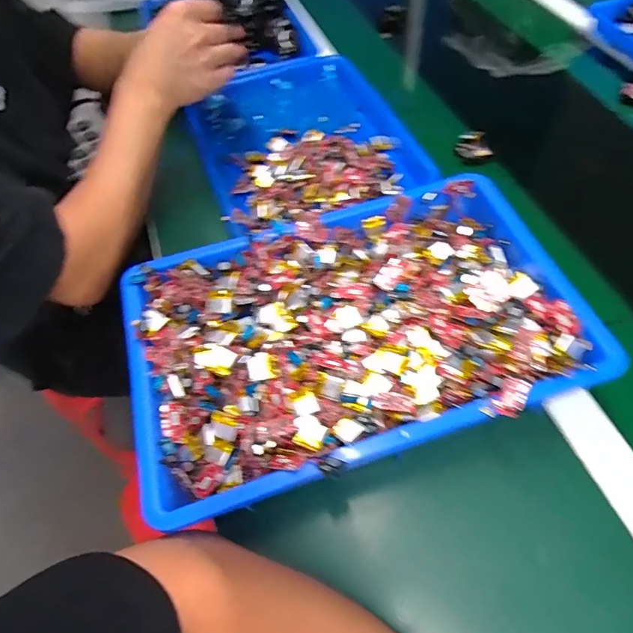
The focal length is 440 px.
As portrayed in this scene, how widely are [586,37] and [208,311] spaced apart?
739 mm

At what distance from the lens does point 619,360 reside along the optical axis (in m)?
0.32

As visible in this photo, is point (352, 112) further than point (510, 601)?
Yes

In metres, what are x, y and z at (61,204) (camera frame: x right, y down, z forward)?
(-0.253, -0.110, 0.462)

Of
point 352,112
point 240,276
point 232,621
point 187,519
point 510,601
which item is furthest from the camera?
point 352,112

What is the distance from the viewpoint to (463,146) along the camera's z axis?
561 mm

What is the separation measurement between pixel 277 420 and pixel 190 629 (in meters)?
0.14

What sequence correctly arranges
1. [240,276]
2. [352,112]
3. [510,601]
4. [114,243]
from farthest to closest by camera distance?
[352,112] > [114,243] > [240,276] > [510,601]

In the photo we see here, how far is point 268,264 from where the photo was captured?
16.52 inches

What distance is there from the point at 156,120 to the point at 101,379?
0.42 m

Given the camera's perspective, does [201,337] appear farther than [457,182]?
No

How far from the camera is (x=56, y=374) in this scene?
643 millimetres

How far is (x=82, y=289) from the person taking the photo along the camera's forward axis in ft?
1.63

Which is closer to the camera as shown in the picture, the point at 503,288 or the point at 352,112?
the point at 503,288

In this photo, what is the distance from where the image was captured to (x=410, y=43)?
47.98 inches

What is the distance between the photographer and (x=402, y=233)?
43.6 cm

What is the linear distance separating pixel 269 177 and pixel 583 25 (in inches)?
22.36

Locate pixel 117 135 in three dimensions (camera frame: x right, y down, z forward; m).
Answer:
(-0.200, -0.181, 0.468)

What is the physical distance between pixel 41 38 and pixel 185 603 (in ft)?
2.46

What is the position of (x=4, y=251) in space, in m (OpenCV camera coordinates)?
(-0.292, -0.059, 0.433)

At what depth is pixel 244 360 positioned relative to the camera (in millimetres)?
343

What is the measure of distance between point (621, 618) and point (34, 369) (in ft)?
2.28

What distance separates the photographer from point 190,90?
49.3 cm
